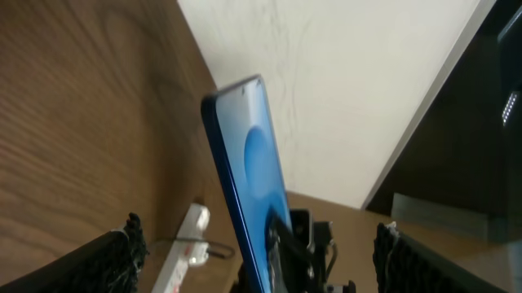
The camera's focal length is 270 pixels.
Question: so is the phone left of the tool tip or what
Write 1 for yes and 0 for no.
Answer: 1

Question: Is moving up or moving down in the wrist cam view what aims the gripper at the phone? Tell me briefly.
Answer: Up, in the image.

